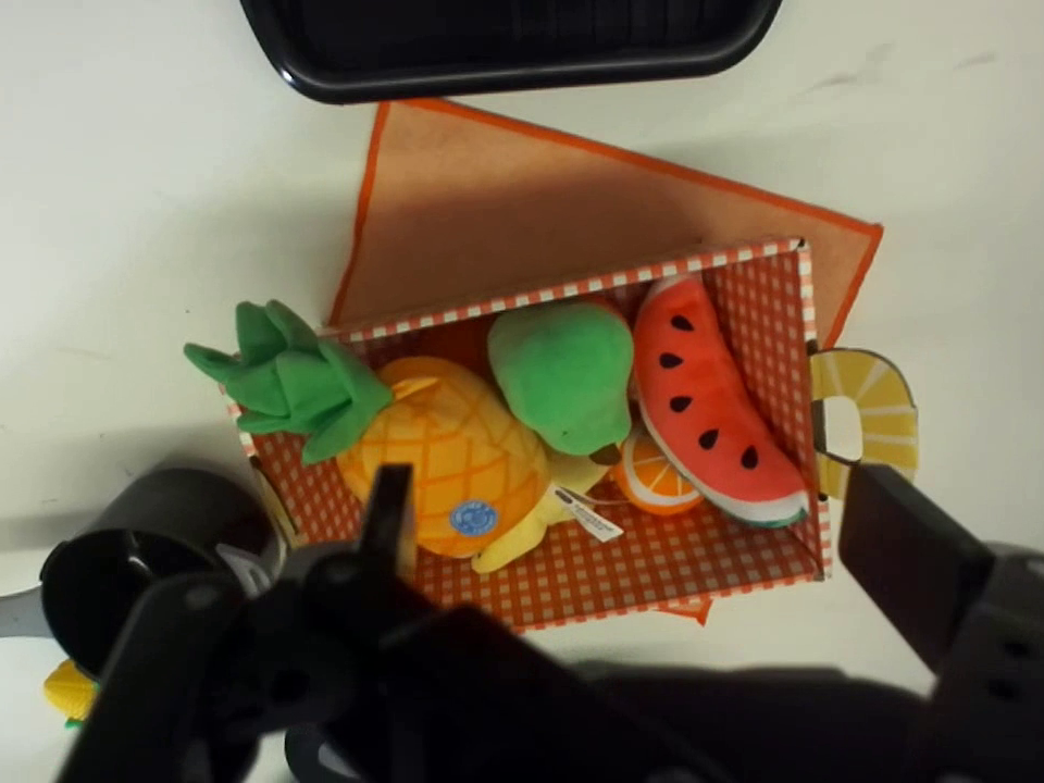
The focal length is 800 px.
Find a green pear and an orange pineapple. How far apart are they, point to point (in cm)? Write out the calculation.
Green pear: pixel (561, 370), depth ≈ 33.7 cm
Orange pineapple: pixel (454, 469), depth ≈ 34.5 cm
Difference in the image plane ≈ 6.2 cm
Depth difference = 34.5 − 33.7 = 0.8 cm
Straight-line distance = √(difference in the image plane² + depth difference²) = √(6.2² + 0.8²) = 6.3 cm
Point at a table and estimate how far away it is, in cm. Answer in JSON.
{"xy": [42, 273], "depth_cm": 44.3}
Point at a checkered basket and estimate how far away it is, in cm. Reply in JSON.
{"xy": [618, 569], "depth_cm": 42.4}
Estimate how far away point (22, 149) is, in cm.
41.6
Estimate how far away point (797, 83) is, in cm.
40.0
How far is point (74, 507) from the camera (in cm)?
50.4
